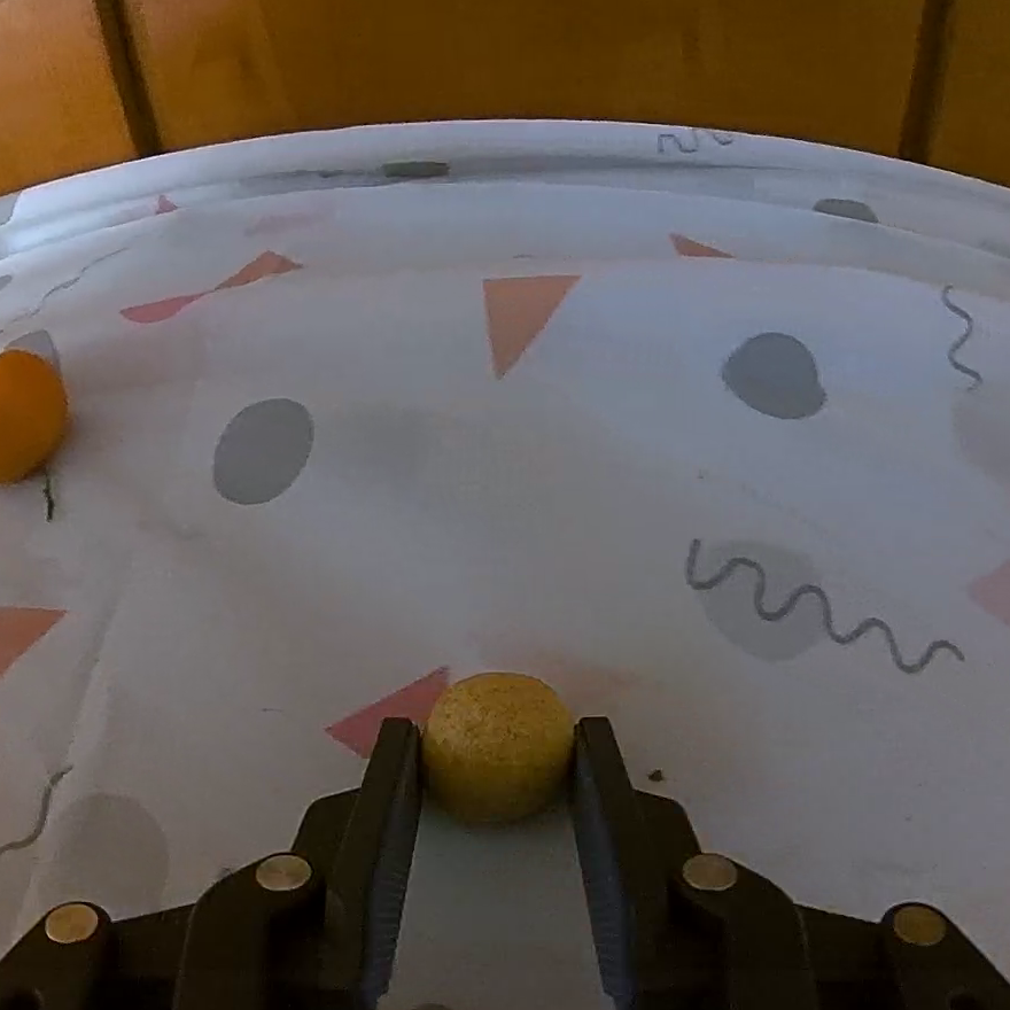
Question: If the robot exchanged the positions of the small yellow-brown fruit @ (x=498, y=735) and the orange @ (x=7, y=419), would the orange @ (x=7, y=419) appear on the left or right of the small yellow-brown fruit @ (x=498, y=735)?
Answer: right

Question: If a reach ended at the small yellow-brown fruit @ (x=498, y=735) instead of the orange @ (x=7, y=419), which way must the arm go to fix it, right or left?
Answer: left

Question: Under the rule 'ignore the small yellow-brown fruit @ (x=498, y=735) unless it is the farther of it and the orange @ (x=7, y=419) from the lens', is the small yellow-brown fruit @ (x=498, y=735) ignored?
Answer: yes

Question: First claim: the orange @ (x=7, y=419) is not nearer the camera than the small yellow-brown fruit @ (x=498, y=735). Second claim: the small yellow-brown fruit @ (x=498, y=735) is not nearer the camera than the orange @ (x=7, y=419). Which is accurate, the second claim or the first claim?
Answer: the first claim

